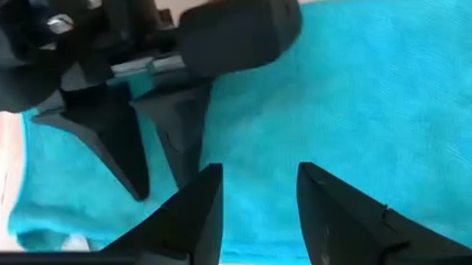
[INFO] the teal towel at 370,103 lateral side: right
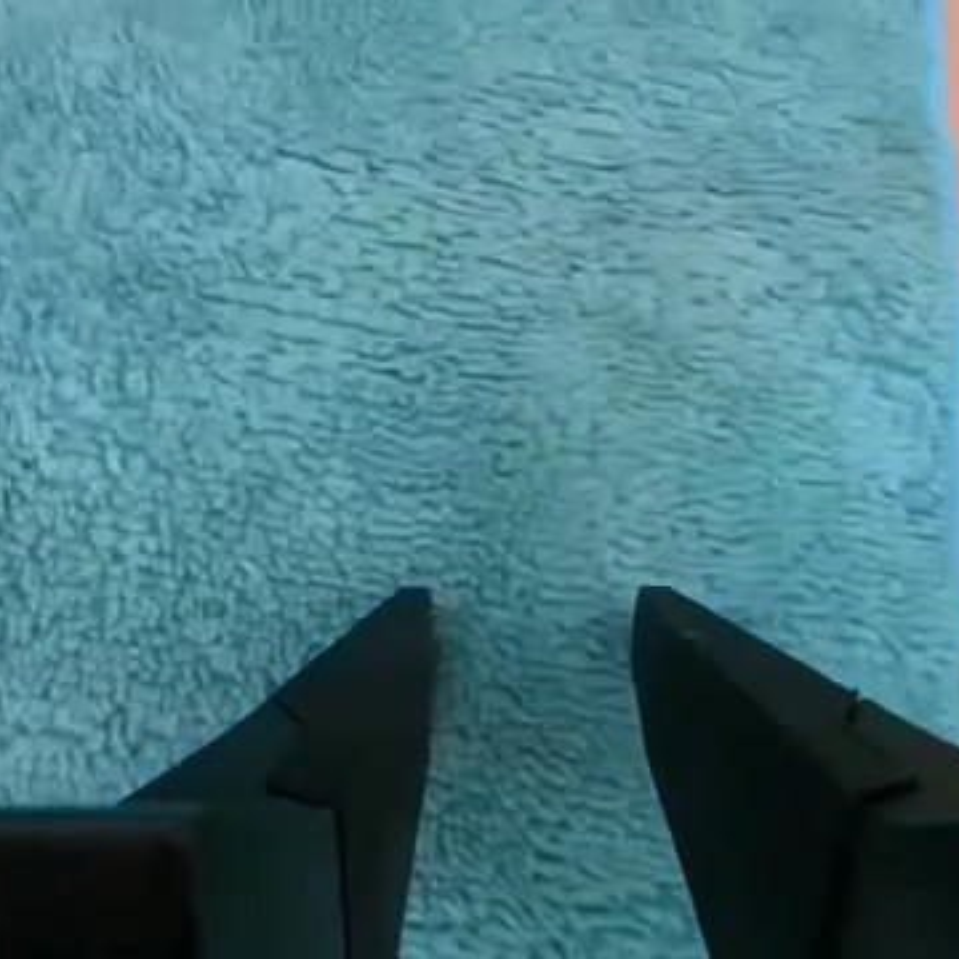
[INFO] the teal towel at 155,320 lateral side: left
